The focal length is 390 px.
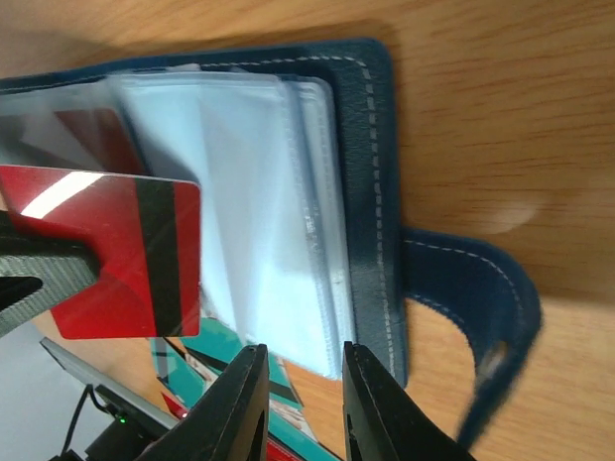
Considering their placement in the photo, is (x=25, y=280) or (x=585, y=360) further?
(x=25, y=280)

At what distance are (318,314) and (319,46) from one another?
0.226 ft

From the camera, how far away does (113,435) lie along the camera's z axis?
1.578 feet

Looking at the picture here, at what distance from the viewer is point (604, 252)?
68 millimetres

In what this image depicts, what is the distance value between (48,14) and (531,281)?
0.495 feet

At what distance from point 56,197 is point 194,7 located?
6.8cm

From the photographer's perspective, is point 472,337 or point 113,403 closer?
point 472,337

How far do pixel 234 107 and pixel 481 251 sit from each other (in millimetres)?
60

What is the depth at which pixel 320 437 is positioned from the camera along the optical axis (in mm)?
198

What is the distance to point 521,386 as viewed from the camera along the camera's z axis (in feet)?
0.322

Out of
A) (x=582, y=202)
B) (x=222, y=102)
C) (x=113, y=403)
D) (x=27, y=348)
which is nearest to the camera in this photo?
(x=582, y=202)

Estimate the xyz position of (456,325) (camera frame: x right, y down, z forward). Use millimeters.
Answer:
(35, 22, 92)

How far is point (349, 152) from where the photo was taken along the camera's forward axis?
7.8 centimetres

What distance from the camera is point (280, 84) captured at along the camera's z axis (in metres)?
0.074

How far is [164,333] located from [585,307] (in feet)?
0.441

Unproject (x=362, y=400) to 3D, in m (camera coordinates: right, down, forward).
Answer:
(0.010, 0.030, 0.070)

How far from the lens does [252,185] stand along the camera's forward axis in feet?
0.310

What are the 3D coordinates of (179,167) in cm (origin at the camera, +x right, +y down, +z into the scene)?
(-3.6, -1.8, 11.0)

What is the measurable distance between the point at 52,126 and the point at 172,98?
50mm

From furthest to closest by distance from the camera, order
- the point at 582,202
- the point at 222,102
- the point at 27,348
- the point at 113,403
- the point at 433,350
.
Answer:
the point at 27,348
the point at 113,403
the point at 433,350
the point at 222,102
the point at 582,202

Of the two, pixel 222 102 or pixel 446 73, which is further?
pixel 222 102

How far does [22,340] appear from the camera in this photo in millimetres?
672

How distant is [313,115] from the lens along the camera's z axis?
0.076 metres
